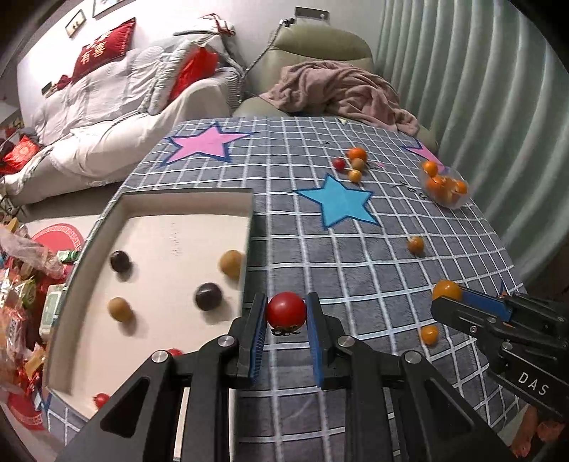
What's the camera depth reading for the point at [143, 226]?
25.6 centimeters
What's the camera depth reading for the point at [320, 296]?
21.5 centimeters
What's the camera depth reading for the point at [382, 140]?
51.6 centimeters
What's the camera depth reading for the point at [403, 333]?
19.0 centimeters
